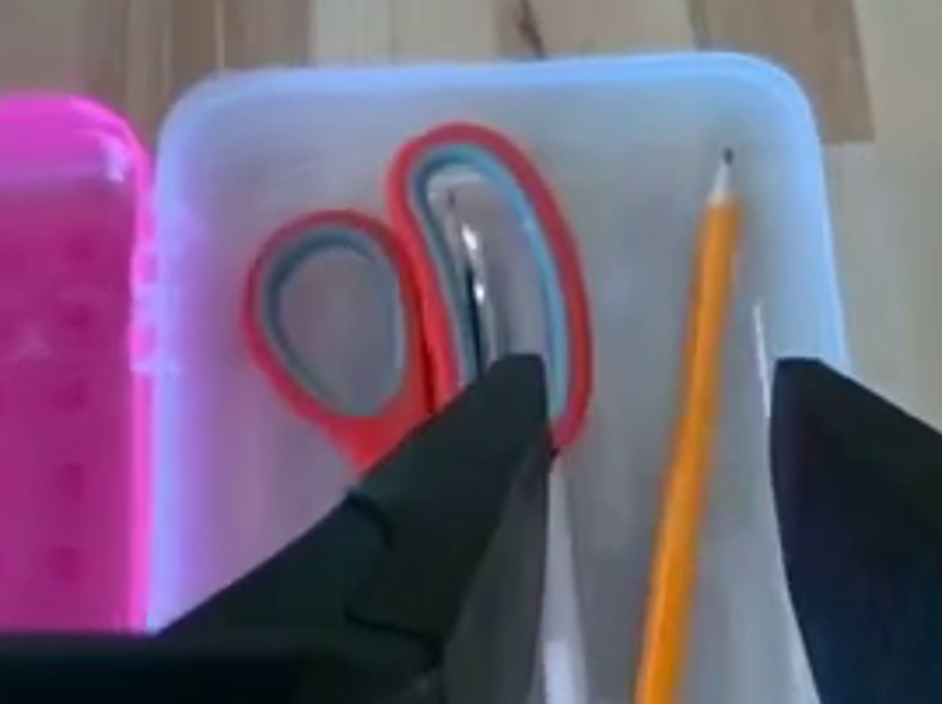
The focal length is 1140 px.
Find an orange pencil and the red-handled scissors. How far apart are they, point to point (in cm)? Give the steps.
Orange pencil: at (719, 229), depth: about 25.2 cm
Red-handled scissors: at (400, 299), depth: about 24.2 cm
Difference across the image: about 7.1 cm
Depth difference = 25.2 - 24.2 = 1.0 cm
Distance = sqrt(difference across the image^2 + depth difference^2) = sqrt(7.1^2 + 1.0^2) = 7.2 cm
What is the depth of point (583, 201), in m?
0.257
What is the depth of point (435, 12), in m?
0.275
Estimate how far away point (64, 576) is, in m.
0.233
